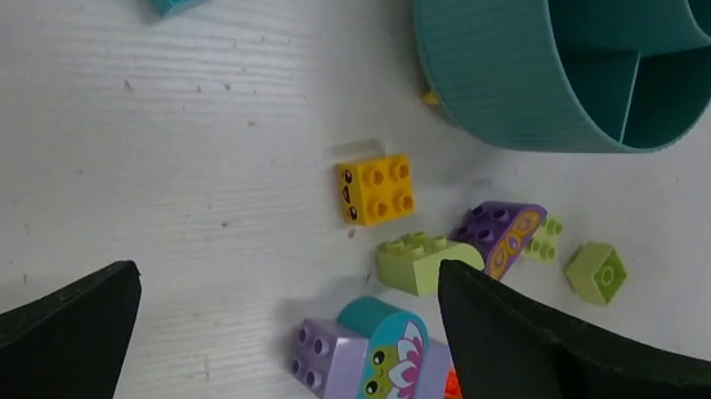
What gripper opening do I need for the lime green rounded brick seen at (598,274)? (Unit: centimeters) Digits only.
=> 3.9
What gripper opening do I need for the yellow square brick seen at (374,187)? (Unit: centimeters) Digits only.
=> 3.6
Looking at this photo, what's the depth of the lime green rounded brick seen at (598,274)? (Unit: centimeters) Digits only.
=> 34.6
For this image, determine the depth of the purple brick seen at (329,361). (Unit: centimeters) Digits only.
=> 23.6
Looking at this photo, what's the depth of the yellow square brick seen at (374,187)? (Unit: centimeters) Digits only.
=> 24.9
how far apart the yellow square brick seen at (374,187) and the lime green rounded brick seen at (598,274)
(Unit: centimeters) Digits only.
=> 20.3
